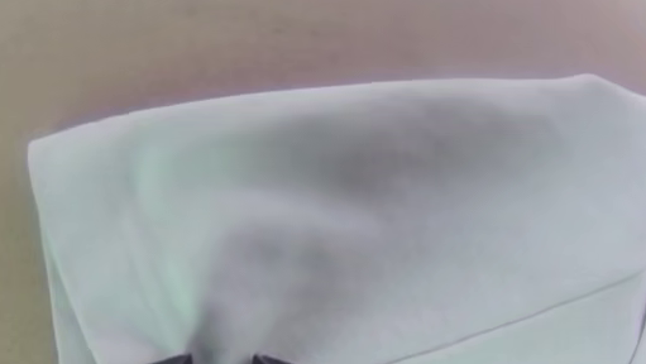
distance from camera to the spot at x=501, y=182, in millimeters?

It's about 148 mm away.

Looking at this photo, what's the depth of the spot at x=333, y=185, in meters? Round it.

It's 0.13 m away.

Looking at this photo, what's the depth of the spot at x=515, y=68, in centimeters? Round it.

It's 16 cm away.

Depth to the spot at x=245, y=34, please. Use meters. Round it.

Its depth is about 0.13 m.

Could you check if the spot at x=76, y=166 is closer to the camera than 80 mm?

no

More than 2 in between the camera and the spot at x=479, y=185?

yes

